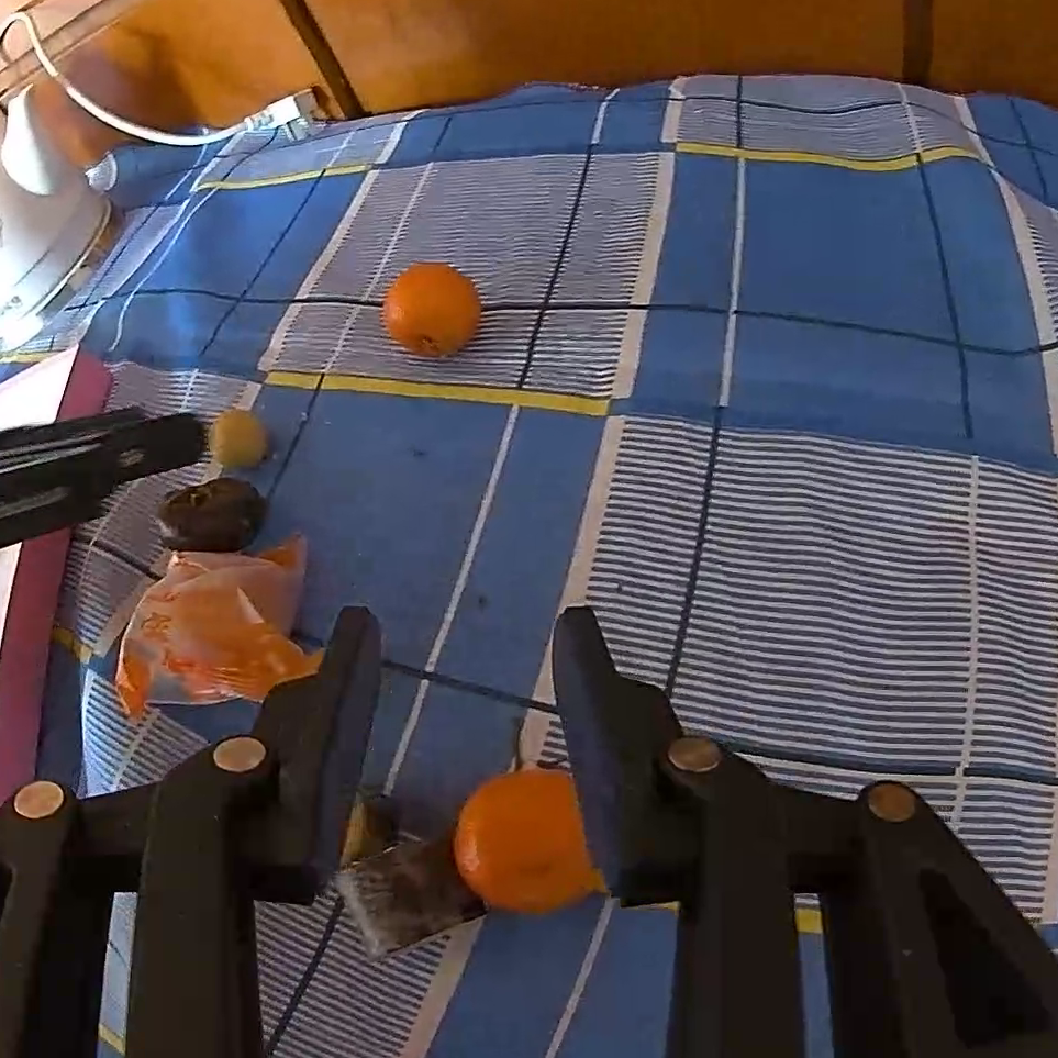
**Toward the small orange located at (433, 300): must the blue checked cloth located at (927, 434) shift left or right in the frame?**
left

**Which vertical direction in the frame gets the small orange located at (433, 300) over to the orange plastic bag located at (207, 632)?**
down

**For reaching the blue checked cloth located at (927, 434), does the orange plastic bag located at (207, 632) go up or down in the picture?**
up

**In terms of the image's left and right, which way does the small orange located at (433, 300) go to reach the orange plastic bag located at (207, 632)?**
left

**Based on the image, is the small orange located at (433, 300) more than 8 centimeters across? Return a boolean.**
false

